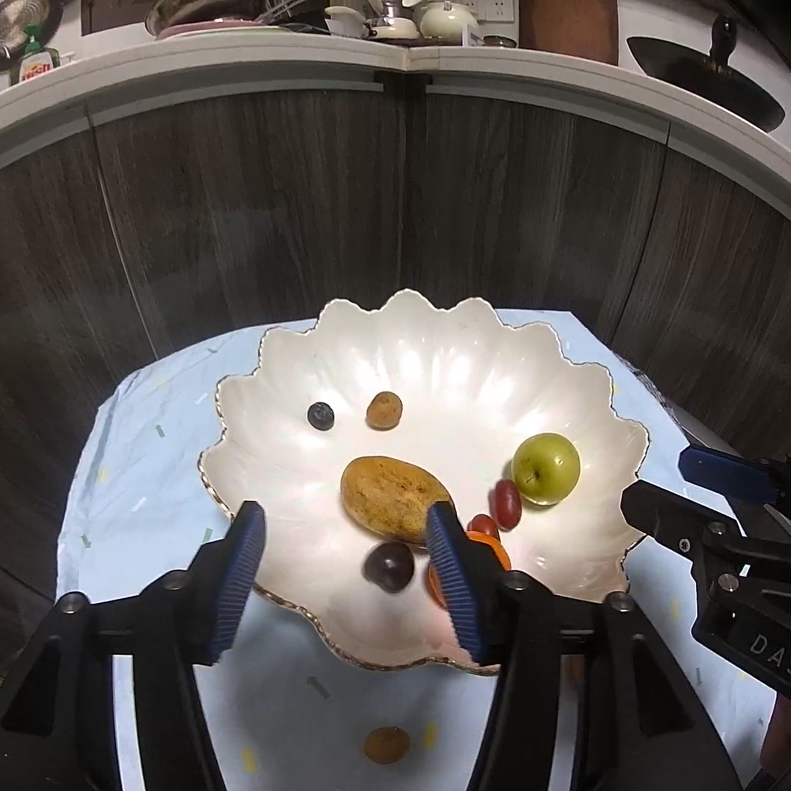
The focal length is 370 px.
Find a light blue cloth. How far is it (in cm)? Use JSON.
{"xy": [290, 715], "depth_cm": 14.9}
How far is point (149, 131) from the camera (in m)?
0.252
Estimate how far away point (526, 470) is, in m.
0.216
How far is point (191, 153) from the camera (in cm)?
29.8
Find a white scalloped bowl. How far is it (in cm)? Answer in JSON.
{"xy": [479, 386], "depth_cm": 29.9}
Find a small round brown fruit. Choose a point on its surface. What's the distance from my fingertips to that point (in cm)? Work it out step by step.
Where the fingertips would meet: at (343, 509), depth ≈ 13.1 cm
Small round brown fruit: at (385, 410), depth ≈ 27.1 cm
Ahead = object depth − fingertip depth = 27.1 − 13.1 = 14.0 cm
Right of the fingertips ≈ 3.0 cm
Down from the fingertips ≈ -3.6 cm
Distance = √(ahead² + right² + down²) = √(14.0² + 3.0² + (-3.6)²) = 14.8 cm
